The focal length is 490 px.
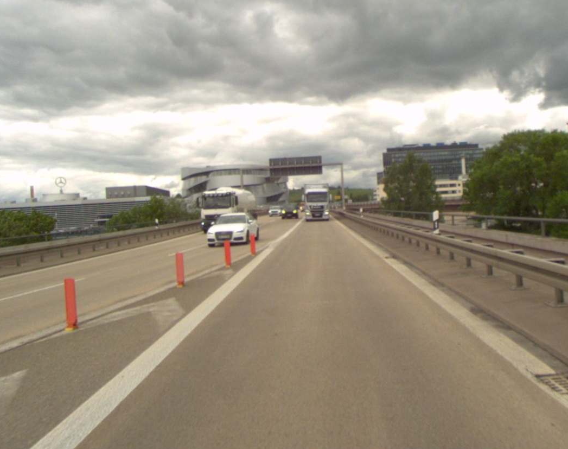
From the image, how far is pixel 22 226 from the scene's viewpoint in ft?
223

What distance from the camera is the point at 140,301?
9659mm

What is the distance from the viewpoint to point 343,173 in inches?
2905

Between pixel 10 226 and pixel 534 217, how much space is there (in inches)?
2943

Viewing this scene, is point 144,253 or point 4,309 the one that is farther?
point 144,253

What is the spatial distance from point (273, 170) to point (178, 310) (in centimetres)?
6764

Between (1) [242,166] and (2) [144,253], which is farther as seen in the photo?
(1) [242,166]

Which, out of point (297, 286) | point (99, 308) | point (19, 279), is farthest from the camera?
point (19, 279)

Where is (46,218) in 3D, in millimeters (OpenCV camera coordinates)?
(-33990, -951, 74604)

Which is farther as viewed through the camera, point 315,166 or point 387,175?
point 315,166

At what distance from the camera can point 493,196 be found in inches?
2904

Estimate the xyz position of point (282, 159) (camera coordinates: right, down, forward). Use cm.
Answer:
(7, -989, 7527)

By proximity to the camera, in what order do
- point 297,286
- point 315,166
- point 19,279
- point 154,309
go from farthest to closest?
point 315,166, point 19,279, point 297,286, point 154,309

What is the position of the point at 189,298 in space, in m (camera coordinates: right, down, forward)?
(-1.76, 1.39, 9.61)

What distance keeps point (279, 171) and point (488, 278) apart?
67318 mm

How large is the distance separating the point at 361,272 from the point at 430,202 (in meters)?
59.5

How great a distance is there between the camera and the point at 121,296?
1048cm

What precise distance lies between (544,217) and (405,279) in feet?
225

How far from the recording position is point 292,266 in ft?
45.2

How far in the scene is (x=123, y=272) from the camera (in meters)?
15.6

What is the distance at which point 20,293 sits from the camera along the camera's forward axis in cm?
1265

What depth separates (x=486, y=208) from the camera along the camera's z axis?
7331cm

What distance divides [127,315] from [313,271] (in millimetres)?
5133
